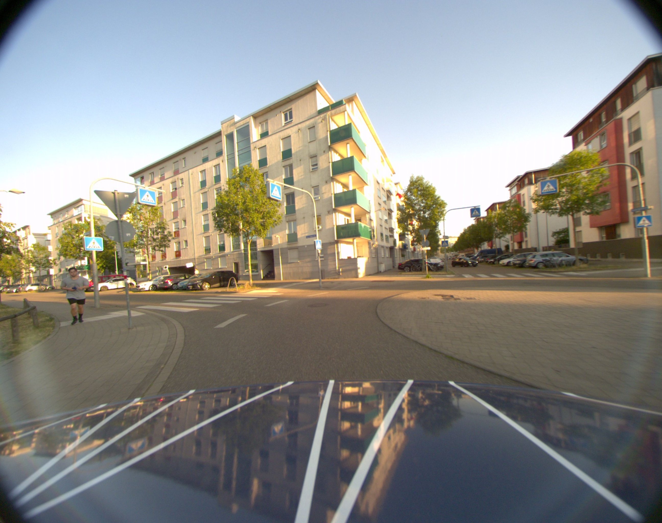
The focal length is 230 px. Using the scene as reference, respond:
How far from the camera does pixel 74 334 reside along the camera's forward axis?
6552 millimetres

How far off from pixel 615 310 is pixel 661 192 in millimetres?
20433

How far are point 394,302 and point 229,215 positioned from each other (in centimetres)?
1326

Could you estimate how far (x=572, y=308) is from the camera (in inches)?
250

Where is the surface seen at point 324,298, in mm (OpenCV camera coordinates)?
(-341, 1559, 10699)

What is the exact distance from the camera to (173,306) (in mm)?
11054

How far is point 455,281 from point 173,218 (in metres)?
36.0

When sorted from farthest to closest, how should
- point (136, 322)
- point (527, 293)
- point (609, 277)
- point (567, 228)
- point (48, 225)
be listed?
point (48, 225)
point (567, 228)
point (609, 277)
point (527, 293)
point (136, 322)

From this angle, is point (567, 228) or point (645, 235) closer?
point (645, 235)

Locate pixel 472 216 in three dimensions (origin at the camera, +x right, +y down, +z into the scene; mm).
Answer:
(12774, -4303, 21178)

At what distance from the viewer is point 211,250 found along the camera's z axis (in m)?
29.3

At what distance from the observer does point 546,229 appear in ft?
126

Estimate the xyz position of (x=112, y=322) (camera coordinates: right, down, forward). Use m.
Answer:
(-7.56, 2.00, 7.99)

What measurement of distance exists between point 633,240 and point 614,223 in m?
1.95

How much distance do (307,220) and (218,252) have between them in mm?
13525

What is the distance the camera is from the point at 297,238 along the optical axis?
23.1 meters

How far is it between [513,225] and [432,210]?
799 inches

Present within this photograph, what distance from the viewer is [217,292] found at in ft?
54.2

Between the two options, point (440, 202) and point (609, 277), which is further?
point (440, 202)

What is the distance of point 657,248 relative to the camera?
55.9ft

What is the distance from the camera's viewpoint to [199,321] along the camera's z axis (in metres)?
7.48

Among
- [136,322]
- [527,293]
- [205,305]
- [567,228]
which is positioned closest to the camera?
[136,322]
